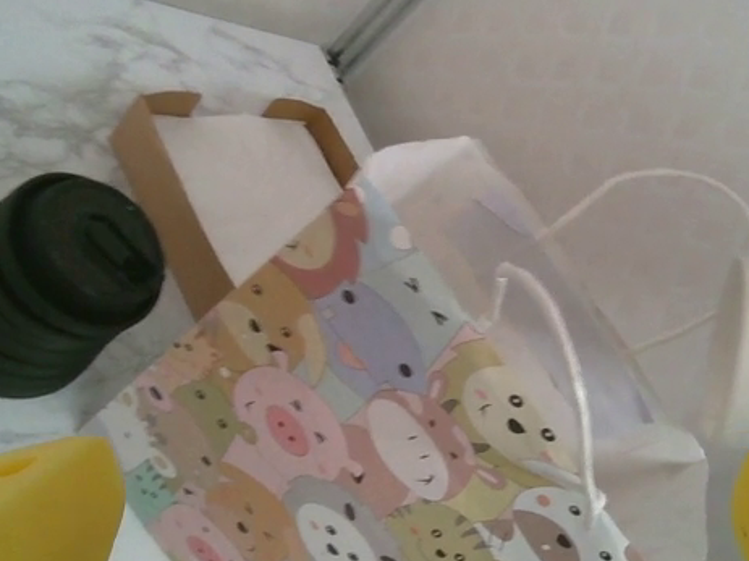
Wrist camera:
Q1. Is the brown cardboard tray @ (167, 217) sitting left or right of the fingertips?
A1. Going by the photo, left.

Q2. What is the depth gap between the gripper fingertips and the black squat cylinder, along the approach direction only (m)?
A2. Around 0.183 meters forward.

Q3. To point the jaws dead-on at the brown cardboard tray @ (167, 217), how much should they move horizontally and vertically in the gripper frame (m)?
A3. It's 0.196 meters left and 0.119 meters down in the gripper's frame.

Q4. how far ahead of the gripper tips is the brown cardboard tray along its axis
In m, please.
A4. 0.359 meters from the fingertips.

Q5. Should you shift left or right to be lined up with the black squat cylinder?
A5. The answer is left.

